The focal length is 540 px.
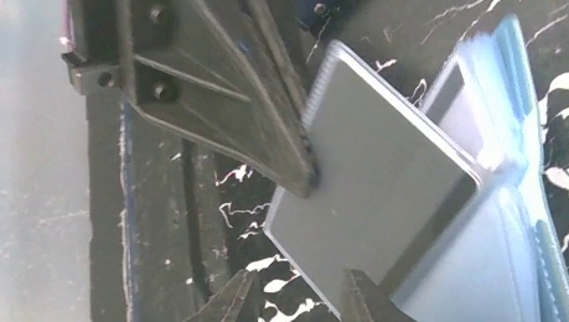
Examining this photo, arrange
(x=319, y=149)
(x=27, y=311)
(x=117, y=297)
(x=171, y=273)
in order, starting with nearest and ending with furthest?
(x=319, y=149) → (x=171, y=273) → (x=117, y=297) → (x=27, y=311)

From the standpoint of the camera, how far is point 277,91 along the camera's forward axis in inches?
6.90

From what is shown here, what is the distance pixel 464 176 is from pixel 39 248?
1.554 ft

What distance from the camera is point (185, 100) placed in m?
0.210

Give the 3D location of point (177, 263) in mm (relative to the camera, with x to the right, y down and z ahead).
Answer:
(-71, 69, 356)

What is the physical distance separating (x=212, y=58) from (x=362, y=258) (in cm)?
8.5

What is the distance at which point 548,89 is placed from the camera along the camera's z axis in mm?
213

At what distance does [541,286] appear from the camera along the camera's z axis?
0.130 m

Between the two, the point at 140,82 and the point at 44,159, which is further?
the point at 44,159

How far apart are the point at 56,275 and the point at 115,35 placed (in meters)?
0.334

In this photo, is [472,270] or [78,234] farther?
[78,234]

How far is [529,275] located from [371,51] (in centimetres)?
17.8

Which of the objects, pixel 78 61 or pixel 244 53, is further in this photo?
pixel 78 61

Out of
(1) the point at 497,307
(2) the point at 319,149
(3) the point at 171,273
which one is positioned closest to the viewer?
(1) the point at 497,307

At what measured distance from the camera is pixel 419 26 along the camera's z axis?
0.268 meters

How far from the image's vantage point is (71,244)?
1.525ft

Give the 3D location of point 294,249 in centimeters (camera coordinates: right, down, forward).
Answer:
(0.4, 3.3, 19.9)

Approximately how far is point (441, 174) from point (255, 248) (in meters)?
0.181

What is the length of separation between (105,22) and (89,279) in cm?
28.1

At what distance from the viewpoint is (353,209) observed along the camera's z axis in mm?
168

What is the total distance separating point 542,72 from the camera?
0.217 m

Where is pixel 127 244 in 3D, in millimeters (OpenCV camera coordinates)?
(-116, 63, 399)

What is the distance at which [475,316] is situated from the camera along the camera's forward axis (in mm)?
138
